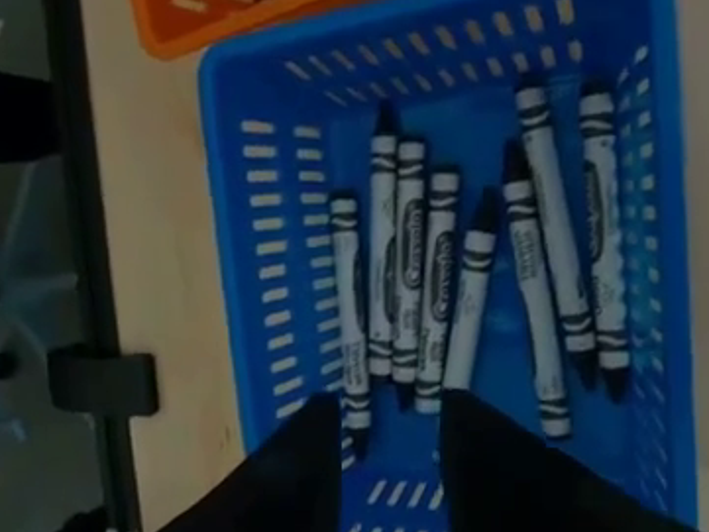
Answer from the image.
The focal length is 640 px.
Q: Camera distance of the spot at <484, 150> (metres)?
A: ~0.201 m
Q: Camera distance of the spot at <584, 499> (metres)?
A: ~0.067 m
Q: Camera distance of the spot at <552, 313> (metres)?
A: ~0.196 m
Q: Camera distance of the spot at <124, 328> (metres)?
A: ~0.268 m
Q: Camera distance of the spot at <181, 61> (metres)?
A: ~0.241 m
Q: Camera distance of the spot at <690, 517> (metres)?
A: ~0.139 m
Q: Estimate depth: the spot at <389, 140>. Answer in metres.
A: ~0.205 m
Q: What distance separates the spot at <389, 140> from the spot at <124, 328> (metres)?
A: ~0.142 m
